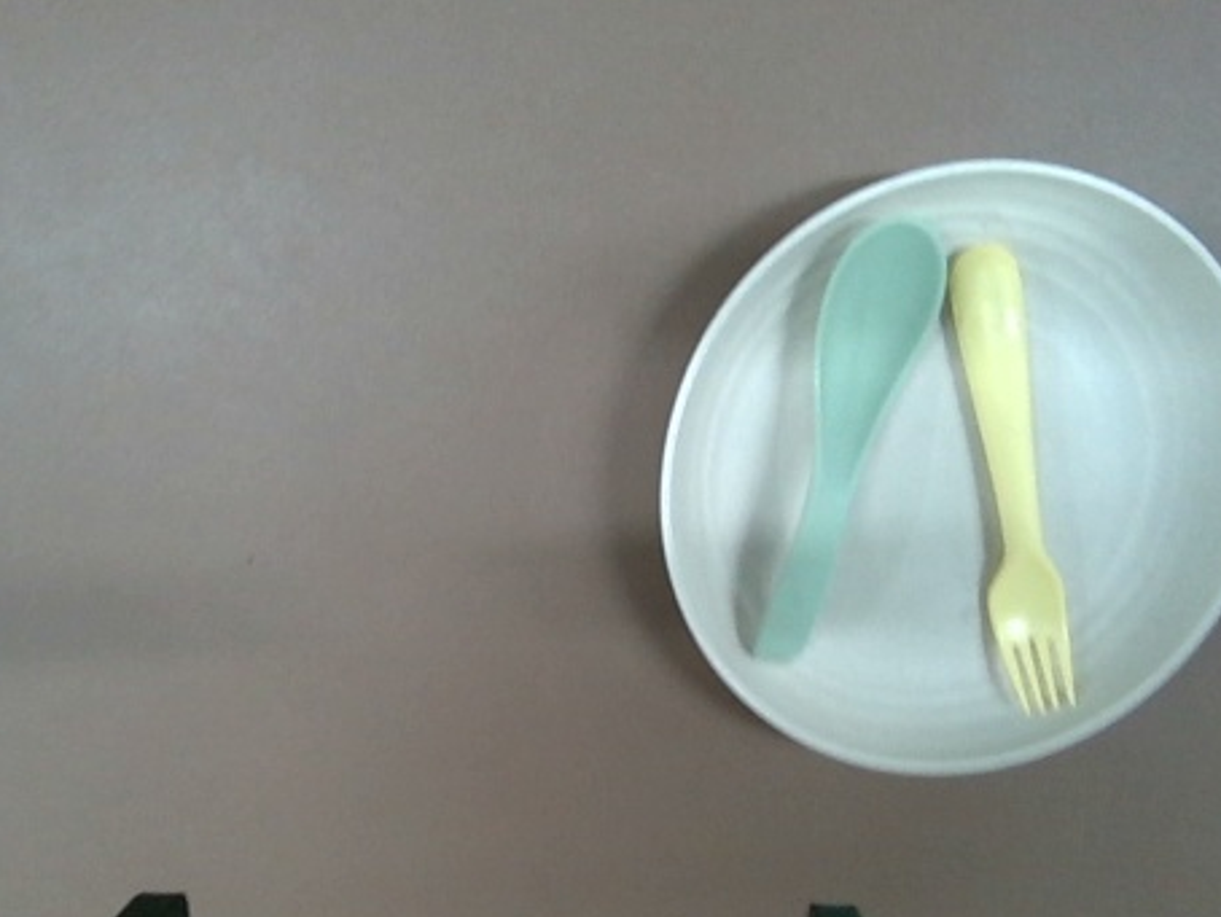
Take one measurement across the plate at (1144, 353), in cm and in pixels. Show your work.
True size ≈ 20.0 cm
Edge pixels: (968, 162), (968, 770)
Size in the image = 770 - 162 = 608 px
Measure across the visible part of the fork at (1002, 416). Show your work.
True size ≈ 16.2 cm
Edge pixels: (981, 247), (1039, 711)
Size in the image = √((1039 - 981)² + (711 - 247)²) = 468 px
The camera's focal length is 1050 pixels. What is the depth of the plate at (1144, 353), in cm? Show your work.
Distance from the camera = focal length · true size / size in the image = 1050 · 20.0 / 608 = 34.5 cm
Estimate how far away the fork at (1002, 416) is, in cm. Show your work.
Distance from the camera = focal length · true size / size in the image = 1050 · 16.2 / 468 = 36.3 cm
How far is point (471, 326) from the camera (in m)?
0.341
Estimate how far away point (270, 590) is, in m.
0.360
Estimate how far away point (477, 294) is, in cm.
33.8
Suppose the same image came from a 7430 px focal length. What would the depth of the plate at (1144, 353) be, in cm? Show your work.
Distance from the camera = focal length · true size / size in the image = 7430 · 20.0 / 608 = 244.4 cm
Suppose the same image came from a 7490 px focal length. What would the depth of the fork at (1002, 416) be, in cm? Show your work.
Distance from the camera = focal length · true size / size in the image = 7490 · 16.2 / 468 = 259.3 cm
